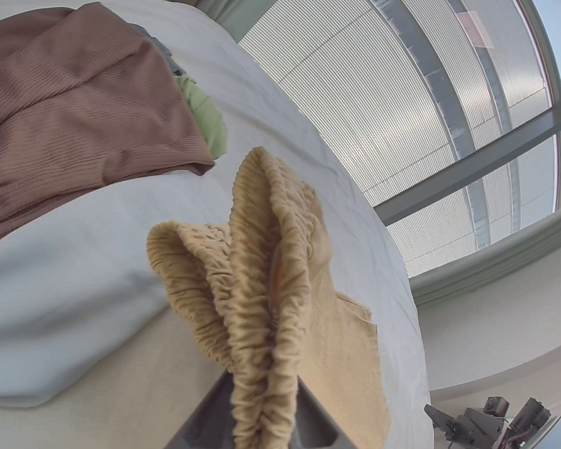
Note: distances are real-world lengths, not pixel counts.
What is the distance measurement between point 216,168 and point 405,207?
1.42m

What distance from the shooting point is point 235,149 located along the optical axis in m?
0.33

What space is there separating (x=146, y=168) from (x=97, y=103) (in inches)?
2.80

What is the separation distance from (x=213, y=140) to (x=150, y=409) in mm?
246

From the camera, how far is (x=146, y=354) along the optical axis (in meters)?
0.12

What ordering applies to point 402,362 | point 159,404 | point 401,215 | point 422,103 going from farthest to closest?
point 401,215
point 422,103
point 402,362
point 159,404

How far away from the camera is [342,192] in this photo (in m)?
0.77

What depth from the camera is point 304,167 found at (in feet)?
1.79

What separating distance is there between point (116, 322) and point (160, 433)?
8.4 cm

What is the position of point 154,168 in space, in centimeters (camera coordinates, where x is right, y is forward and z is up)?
(-9.5, 14.8, 4.5)

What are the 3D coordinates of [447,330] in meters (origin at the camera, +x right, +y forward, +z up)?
(1.499, 1.508, -0.863)

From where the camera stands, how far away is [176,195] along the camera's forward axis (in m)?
0.16

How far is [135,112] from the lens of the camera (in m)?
0.15

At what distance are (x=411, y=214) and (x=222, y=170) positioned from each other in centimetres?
146.9

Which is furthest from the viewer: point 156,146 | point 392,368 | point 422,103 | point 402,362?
point 422,103

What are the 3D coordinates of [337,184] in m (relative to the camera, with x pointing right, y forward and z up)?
(0.194, 0.739, 0.136)

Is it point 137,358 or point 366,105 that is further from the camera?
point 366,105

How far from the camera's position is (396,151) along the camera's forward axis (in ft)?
4.05

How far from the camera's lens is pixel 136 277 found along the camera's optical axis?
0.12 metres

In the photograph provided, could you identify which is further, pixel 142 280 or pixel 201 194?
pixel 201 194

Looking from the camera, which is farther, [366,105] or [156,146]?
[366,105]

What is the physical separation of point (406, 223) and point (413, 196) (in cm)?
20.0

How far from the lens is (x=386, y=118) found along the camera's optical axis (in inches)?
44.13
